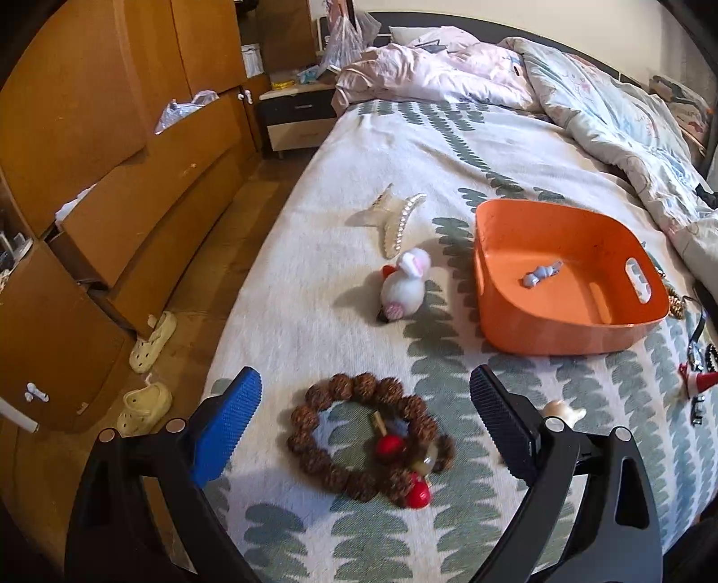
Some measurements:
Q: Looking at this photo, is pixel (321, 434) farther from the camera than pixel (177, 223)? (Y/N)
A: N
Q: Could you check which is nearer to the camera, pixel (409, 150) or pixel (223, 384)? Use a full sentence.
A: For pixel (409, 150) versus pixel (223, 384), closer to the camera is pixel (223, 384).
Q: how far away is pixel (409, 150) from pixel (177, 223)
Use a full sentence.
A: distance from pixel (177, 223) to pixel (409, 150) is roughly 0.746 m
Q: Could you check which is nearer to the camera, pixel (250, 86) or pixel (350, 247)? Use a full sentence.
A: Comparing how far pixel (250, 86) and pixel (350, 247) are from the camera, the nearer is pixel (350, 247).
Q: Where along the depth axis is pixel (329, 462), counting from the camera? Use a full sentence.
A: The camera depth at pixel (329, 462) is 0.148 m.
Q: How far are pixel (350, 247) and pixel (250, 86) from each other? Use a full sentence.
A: Pixel (350, 247) and pixel (250, 86) sit about 1.545 m from each other.
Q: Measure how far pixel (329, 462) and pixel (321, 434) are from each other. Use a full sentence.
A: The distance separating pixel (329, 462) and pixel (321, 434) is roughly 0.027 m.
